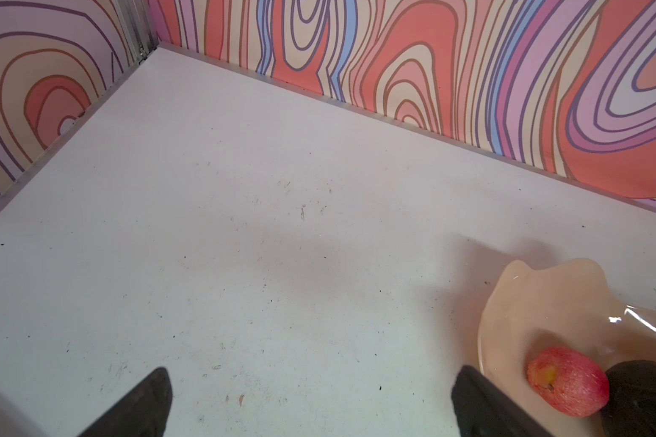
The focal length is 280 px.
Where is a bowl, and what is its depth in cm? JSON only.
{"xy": [551, 306], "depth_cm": 31.6}
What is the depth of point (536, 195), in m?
0.443
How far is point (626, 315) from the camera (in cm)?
30.1
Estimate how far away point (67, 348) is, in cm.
25.4
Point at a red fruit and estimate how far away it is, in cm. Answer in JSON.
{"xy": [566, 377], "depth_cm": 25.8}
